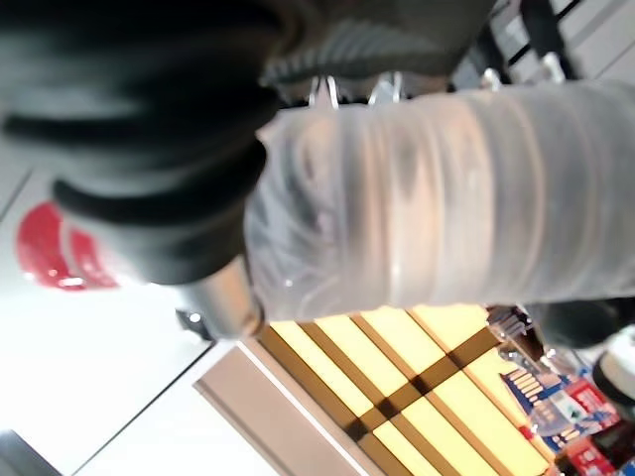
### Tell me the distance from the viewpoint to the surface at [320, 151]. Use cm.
I'd say 9.8 centimetres.

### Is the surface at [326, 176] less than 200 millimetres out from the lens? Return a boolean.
True

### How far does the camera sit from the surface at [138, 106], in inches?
That's 1.8 inches.

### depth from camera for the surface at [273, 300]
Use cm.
I'd estimate 10.7 centimetres.

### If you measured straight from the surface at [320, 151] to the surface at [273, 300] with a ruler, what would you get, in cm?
~5.1 centimetres

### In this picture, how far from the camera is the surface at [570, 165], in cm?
The depth is 9.6 centimetres.

